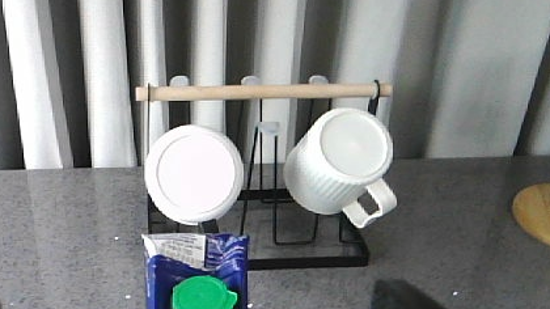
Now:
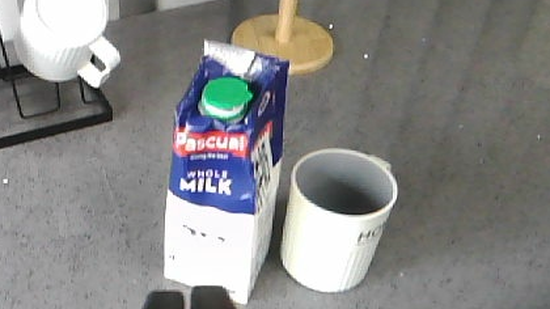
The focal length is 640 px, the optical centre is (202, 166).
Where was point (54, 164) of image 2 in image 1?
[301, 299]
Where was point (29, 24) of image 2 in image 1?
[309, 153]
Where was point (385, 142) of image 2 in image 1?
out of view
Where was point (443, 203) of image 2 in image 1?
out of view
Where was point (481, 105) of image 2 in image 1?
out of view
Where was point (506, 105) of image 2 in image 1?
out of view
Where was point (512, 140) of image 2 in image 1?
out of view
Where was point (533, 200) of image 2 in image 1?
out of view
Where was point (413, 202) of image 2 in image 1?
out of view
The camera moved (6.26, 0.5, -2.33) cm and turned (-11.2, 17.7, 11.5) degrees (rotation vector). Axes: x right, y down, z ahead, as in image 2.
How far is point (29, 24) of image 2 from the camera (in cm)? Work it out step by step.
Same point in image 1: (309, 153)
Lens distortion: small
Corrected for the turn = (309, 153) rotated by (11.2, -17.7, -11.5) degrees = (93, 24)
Parallax in x = 93 - 29 = 64 px
Pixels from centre = 93 - 202 = -109 px
Depth = (focal length * move right - pixels from centre * move ahead) / parallax = (640 * 6.26 - (-109) * (-2.33)) / 64 = (4006.4 - 253.97) / 64 = 3752.43 / 64 = 58.6 cm
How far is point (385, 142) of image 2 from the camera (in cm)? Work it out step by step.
Same point in image 1: out of view, so can't triangulate
Depth by eye: about 69.2 cm
